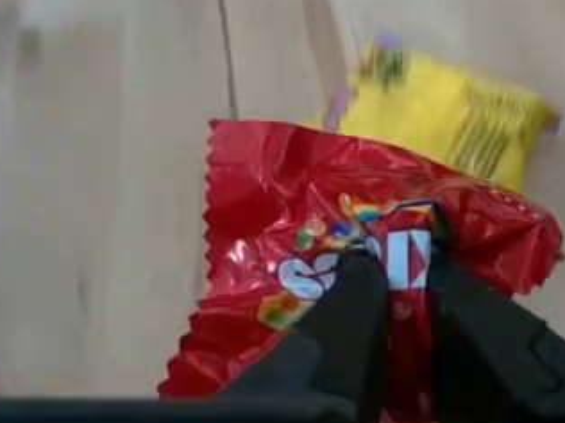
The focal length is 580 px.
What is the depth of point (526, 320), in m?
0.08
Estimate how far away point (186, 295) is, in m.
0.18
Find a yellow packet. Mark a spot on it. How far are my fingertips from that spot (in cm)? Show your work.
Where the fingertips would meet: pixel (403, 277), depth ~ 11.0 cm
Yellow packet: pixel (444, 118), depth ~ 18.2 cm
Ahead = object depth - fingertip depth = 18.2 - 11.0 = 7.2 cm
Right of the fingertips ~ 1.9 cm
Down from the fingertips ~ -3.7 cm
Total distance = sqrt(ahead**2 + right**2 + down**2) = sqrt(7.2**2 + 1.9**2 + (-3.7)**2) = 8.3 cm
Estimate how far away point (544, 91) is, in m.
0.21
